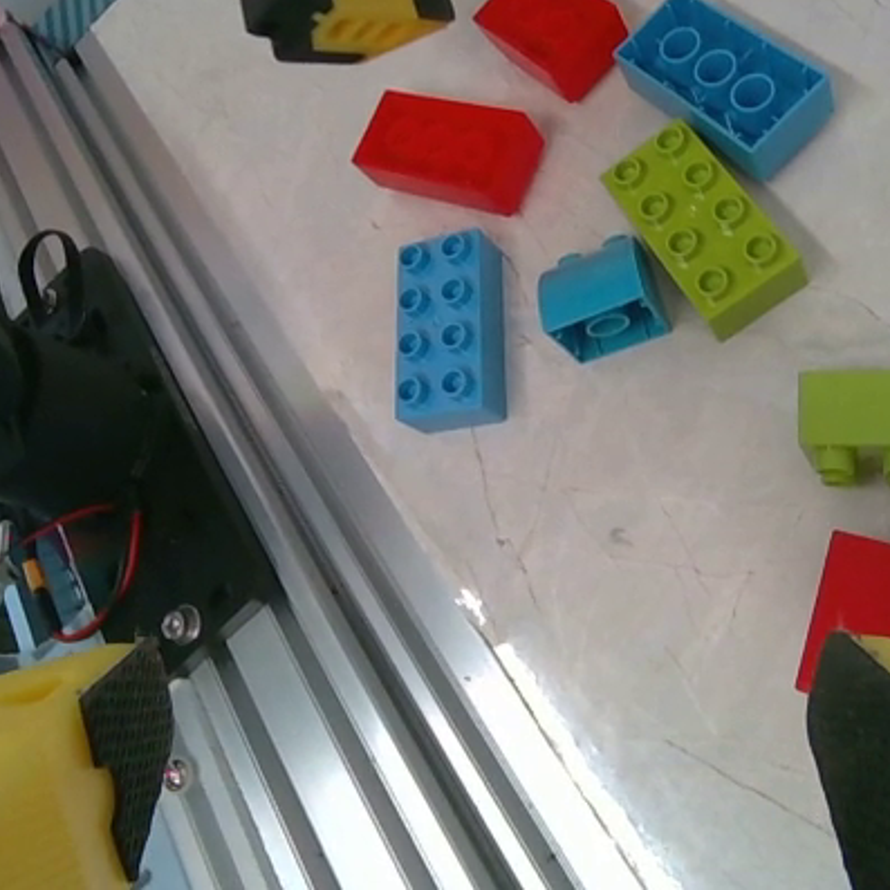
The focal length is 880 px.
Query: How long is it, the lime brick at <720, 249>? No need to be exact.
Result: Around 6cm long.
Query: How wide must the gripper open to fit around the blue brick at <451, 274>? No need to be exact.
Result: About 4cm.
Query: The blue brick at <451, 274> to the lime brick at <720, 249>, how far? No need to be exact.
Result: Best guess: 9cm.
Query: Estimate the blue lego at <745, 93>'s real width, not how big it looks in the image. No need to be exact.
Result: That'd be about 3cm.
